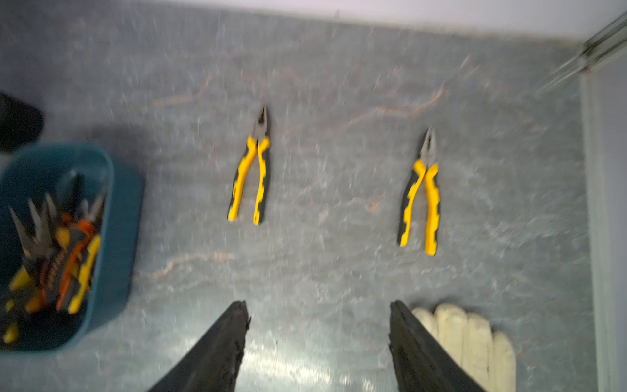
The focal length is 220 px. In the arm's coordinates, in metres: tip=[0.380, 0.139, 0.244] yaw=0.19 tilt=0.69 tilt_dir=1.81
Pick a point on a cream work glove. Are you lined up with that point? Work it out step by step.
Cream work glove: at (467, 335)
Where the gripper would land if lowered vertically: (322, 265)
Error right in the image ≈ 0.187 m
Error up in the image ≈ -0.077 m
Image right, in the arm's axes = (cos(yaw), sin(yaw)) = (cos(0.19), sin(0.19)) = (0.982, 0.189)
Image up, in the arm's axes = (-sin(yaw), cos(yaw)) = (-0.189, 0.982)
Move = error right × image right + error up × image up = 0.187 × (0.982, 0.189) + (-0.077) × (-0.189, 0.982) = (0.198, -0.040) m
Goal = tip + move = (0.380, 0.139) + (0.198, -0.040) = (0.578, 0.099) m
Distance to move = √(0.198² + (-0.040)²) = 0.202 m
Lined up (within 0.02 m)? 0.202 ≥ 0.02, so no
